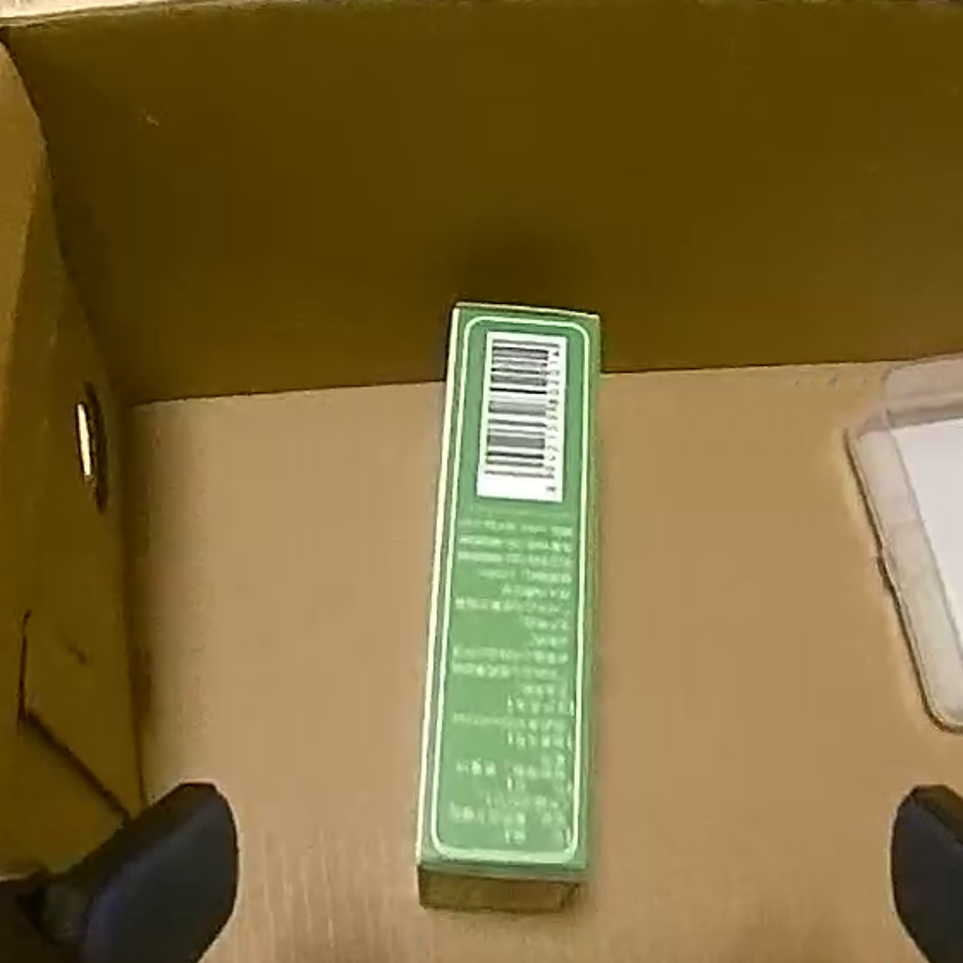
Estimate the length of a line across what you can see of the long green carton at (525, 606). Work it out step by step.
Physical size ≈ 3.0 cm
Opposite edges: (429, 605), (595, 608)
Size in pixels = sqrt((595 - 429)^2 + (608 - 605)^2) = 166 px
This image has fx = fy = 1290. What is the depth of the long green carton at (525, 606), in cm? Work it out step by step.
Distance from the camera = focal length * physical size / size in pixels = 1290 * 3.0 / 166 = 23.3 cm
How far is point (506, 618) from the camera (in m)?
0.23
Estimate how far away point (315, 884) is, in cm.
25.8
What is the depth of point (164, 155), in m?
0.23
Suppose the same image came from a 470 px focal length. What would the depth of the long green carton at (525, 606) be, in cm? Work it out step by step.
Distance from the camera = focal length * physical size / size in pixels = 470 * 3.0 / 166 = 8.5 cm
